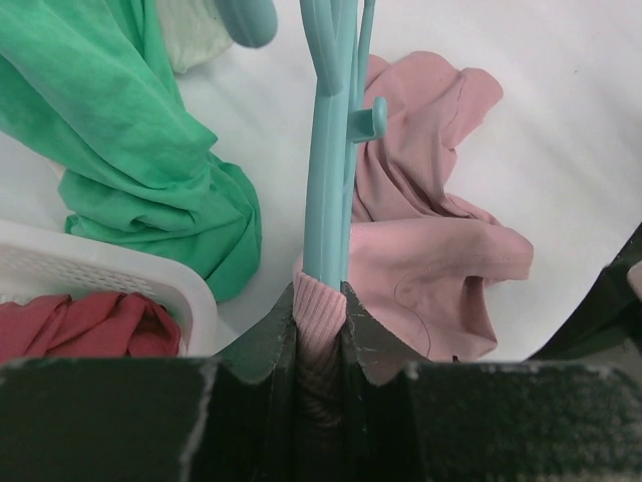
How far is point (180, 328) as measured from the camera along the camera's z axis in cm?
28.2

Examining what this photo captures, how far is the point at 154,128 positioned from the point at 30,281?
0.163m

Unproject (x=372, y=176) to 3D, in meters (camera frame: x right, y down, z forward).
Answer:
(0.042, -0.059, 0.342)

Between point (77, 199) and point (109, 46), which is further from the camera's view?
point (77, 199)

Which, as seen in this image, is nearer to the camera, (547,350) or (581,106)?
(547,350)

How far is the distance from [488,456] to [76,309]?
29.3 cm

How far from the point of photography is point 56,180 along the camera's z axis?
0.331m

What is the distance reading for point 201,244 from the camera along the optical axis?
0.311 m

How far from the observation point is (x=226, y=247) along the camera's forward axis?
32.4 cm

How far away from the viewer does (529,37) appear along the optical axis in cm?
43.7

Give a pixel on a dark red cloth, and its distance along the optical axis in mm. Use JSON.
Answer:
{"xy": [91, 325], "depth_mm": 257}

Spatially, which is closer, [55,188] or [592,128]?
[55,188]

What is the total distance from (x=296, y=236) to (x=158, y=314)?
13.6cm

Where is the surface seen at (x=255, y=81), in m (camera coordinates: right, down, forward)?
(-0.066, -0.156, 0.375)

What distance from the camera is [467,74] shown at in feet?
1.307

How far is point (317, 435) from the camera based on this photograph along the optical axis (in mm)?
94

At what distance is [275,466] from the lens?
0.072 m

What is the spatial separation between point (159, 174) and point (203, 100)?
0.131m
